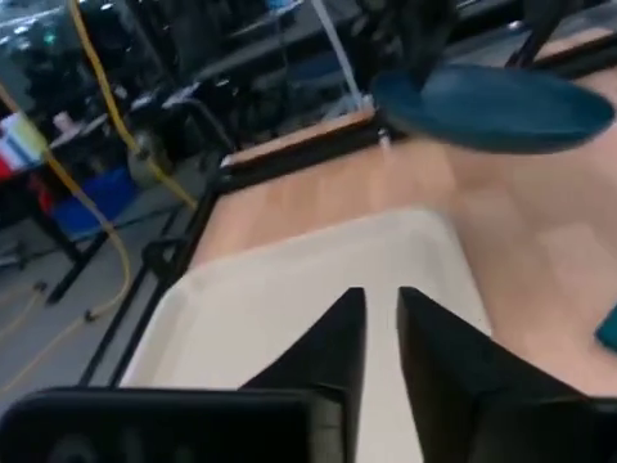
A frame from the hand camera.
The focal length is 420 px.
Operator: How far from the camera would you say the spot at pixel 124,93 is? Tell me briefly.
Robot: Around 240.0 cm.
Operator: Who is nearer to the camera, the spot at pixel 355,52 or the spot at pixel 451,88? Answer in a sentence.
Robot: It's the spot at pixel 451,88.
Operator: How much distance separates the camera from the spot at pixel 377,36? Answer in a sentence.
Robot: I'd estimate 46.6 cm.
